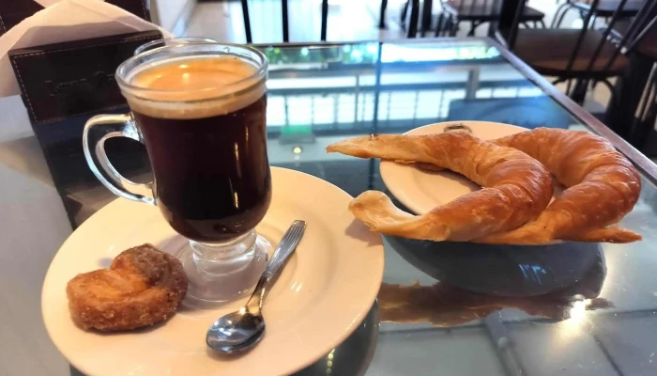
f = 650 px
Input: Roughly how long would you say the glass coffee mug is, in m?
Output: 0.139 metres
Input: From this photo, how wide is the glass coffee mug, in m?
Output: 0.091 metres
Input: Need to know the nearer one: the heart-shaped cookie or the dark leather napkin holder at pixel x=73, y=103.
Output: the heart-shaped cookie
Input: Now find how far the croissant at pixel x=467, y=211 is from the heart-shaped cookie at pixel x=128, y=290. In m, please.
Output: 0.184 metres
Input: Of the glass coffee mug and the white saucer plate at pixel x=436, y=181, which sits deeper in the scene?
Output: the white saucer plate
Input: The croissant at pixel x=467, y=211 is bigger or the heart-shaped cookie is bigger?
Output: the croissant
